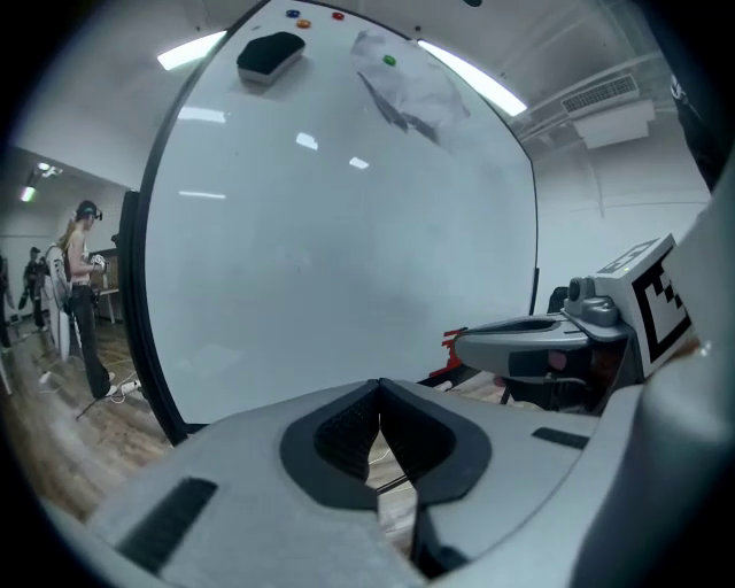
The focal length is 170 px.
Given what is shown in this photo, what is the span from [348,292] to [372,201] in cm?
13.7

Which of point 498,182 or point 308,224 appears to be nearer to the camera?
point 308,224

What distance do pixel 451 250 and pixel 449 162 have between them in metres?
0.193

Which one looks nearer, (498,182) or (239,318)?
(239,318)

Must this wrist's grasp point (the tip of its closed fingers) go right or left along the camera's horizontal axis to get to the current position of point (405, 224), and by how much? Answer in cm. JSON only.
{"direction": "right", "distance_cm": 4.6}

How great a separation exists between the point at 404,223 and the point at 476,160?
321 millimetres

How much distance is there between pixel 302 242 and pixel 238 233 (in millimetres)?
77

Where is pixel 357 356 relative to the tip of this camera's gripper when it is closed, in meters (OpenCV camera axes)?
(-0.032, 0.046, 0.152)

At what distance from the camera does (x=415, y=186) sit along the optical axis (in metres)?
0.267

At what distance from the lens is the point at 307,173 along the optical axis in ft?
0.617

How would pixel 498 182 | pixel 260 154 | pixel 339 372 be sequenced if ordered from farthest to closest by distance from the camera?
pixel 498 182 > pixel 339 372 > pixel 260 154

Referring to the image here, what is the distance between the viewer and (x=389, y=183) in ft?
0.800

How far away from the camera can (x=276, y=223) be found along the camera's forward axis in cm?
18.3

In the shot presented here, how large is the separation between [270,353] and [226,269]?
0.382 ft

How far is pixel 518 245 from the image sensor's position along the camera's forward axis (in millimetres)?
513

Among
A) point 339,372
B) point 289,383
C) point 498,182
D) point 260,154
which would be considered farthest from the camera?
point 498,182

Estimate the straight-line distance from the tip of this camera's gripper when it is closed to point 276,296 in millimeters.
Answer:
160

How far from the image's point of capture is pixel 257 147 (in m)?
0.152

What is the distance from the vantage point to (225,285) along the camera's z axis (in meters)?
0.165

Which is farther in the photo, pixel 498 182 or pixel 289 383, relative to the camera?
pixel 498 182

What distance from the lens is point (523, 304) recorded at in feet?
1.981

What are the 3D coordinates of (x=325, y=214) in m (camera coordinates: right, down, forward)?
(-0.061, -0.103, 0.209)

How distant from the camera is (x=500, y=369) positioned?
0.106 meters

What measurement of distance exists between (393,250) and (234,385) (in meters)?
0.299

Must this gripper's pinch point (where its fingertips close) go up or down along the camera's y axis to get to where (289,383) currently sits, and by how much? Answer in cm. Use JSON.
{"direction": "down", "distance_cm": 7.4}

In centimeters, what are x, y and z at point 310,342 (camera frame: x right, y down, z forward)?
(-8.5, 6.8, 22.4)

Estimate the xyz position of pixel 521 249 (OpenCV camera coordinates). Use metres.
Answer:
(0.570, -0.167, 0.534)
